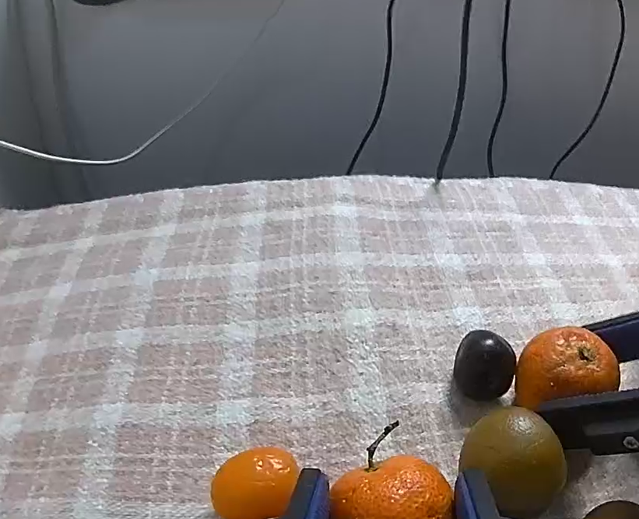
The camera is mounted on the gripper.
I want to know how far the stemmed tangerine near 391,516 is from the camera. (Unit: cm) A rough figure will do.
10 centimetres

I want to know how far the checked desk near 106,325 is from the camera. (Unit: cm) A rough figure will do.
20 centimetres

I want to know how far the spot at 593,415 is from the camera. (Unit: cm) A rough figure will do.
12 centimetres

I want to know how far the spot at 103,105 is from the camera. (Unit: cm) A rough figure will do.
39 centimetres

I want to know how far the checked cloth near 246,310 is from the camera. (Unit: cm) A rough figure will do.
20 centimetres

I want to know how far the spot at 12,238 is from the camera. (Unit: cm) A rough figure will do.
25 centimetres

